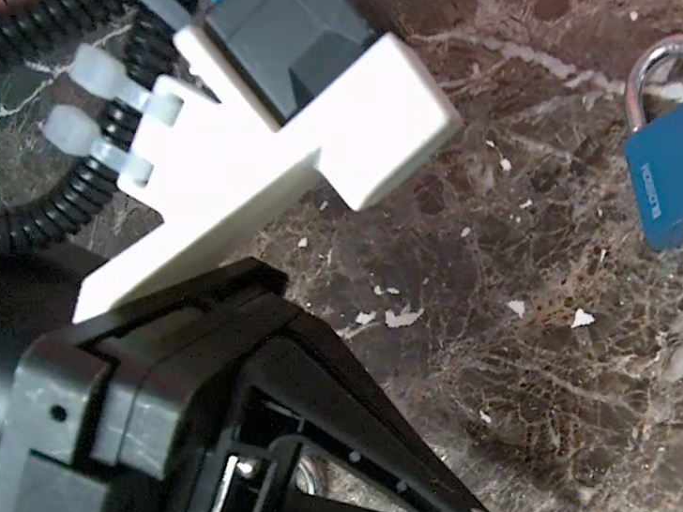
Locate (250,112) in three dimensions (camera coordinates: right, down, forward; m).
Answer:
(-0.016, -0.026, 0.150)

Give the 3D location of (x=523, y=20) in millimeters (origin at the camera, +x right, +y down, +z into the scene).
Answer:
(74, -87, 261)

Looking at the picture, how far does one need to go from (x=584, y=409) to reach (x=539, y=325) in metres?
0.035

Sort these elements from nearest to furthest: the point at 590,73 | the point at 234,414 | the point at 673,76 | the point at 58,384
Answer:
the point at 58,384 < the point at 234,414 < the point at 673,76 < the point at 590,73

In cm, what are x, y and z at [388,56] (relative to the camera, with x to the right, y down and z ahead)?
(1.2, -3.8, 14.3)

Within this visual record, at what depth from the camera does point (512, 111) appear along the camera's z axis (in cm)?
25.3

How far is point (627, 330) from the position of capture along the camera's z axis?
0.190m

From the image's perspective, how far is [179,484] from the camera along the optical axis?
0.531ft

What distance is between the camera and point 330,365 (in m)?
0.177

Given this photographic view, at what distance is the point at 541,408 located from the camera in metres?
0.207

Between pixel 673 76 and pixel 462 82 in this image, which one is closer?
pixel 673 76

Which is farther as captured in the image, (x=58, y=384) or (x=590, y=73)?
(x=590, y=73)

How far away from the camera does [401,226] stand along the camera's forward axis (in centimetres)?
28.4

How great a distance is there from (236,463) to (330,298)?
15.2 centimetres

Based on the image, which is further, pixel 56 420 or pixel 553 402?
pixel 553 402

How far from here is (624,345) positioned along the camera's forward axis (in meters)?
0.189

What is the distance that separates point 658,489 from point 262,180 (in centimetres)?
13.5

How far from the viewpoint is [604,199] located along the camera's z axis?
0.210 meters

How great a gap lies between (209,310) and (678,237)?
0.134m

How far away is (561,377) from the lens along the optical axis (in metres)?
0.204

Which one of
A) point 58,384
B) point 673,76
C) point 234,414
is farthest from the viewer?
point 673,76

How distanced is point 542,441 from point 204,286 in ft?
0.371

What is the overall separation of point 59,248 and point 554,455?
0.488 feet
